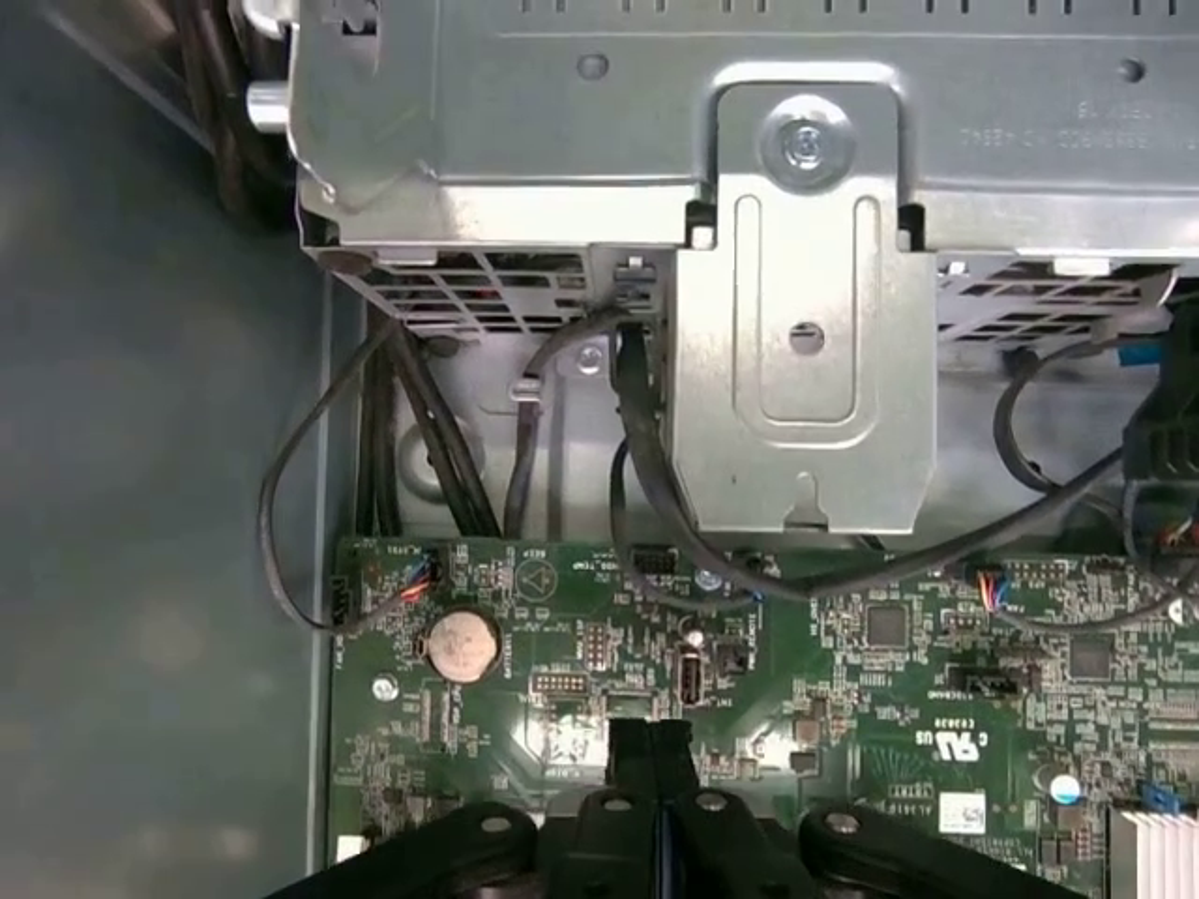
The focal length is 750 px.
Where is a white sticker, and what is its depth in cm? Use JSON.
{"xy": [963, 810], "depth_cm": 21.1}
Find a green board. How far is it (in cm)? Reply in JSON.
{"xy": [892, 697], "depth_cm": 21.3}
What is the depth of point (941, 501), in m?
0.228
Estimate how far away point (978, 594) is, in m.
0.213
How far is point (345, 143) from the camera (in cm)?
13.9
